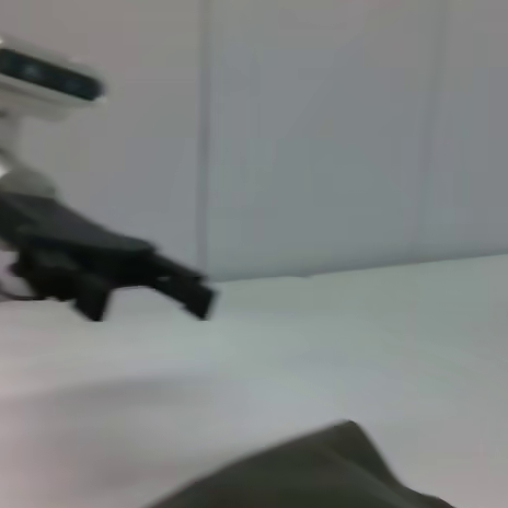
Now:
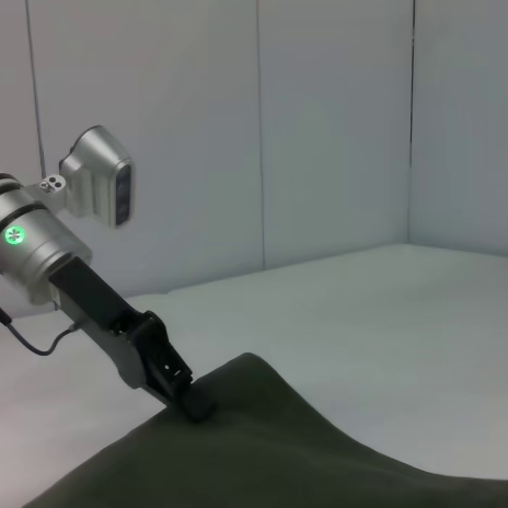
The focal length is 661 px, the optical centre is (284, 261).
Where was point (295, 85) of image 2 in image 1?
[472, 64]
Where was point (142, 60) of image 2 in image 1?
[310, 32]
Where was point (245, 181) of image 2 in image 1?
[405, 166]
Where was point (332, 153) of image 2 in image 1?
[506, 141]
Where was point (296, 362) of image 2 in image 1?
[442, 377]
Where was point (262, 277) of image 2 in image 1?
[412, 271]
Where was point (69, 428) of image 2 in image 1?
[194, 416]
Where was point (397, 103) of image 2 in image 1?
out of view
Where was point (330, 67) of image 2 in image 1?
out of view
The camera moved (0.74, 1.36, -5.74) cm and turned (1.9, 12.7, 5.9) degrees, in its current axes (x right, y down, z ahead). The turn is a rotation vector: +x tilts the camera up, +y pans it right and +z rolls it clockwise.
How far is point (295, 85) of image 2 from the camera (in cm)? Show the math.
In image 1: (472, 64)
Lens distortion: small
Without the rotation = (472, 64) rotated by (-1.9, -12.7, -5.9) degrees = (301, 84)
Parallax in x = 301 - 295 = 6 px, too small to triangulate
Estimated depth ≈ 119.6 cm
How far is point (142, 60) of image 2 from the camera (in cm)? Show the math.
In image 1: (310, 32)
Lens distortion: small
Without the rotation = (310, 32) rotated by (-1.9, -12.7, -5.9) degrees = (140, 58)
Parallax in x = 140 - 142 = -2 px, too small to triangulate
Estimated depth ≈ 100.7 cm
